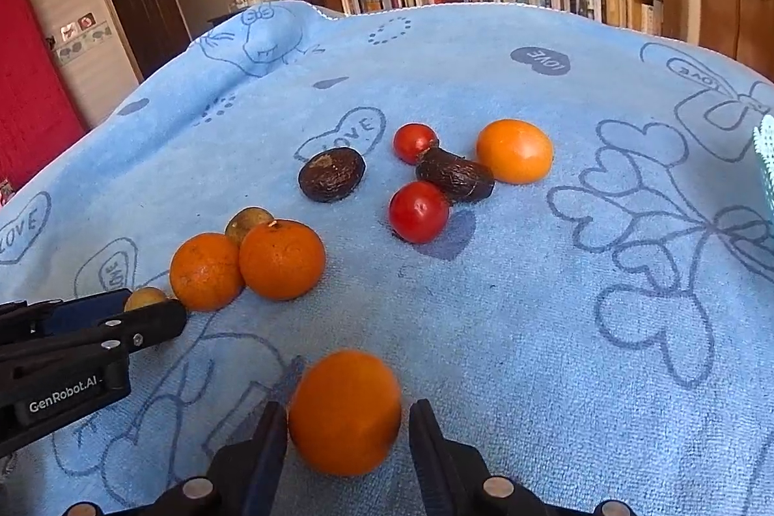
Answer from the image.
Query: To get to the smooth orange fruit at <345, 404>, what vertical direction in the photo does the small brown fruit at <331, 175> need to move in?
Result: down
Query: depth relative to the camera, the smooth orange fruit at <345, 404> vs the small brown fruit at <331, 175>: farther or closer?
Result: closer
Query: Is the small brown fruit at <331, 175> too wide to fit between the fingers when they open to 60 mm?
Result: no
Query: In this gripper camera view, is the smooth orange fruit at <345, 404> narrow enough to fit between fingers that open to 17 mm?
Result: no
